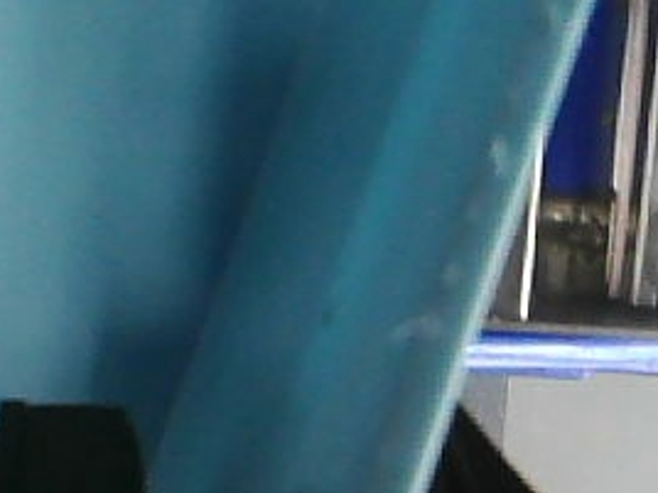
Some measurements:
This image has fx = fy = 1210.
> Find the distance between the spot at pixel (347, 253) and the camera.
about 12.2cm
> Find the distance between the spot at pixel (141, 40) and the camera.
about 18.7cm
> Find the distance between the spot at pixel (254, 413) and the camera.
about 13.5cm
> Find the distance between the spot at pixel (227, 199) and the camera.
about 19.0cm
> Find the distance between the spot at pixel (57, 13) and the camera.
about 18.4cm
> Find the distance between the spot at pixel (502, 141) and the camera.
about 9.7cm
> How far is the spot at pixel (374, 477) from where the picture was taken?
about 9.1cm
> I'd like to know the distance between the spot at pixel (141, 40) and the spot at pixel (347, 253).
about 7.9cm
